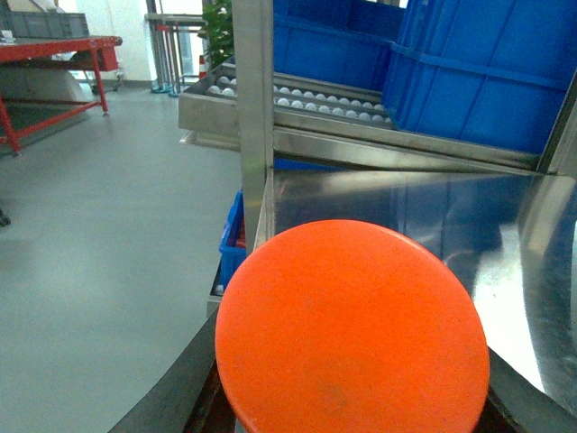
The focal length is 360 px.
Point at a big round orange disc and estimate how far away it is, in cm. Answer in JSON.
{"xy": [349, 333], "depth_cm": 6.2}
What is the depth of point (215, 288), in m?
1.073
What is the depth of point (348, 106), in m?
1.054
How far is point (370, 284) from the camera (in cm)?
6.4
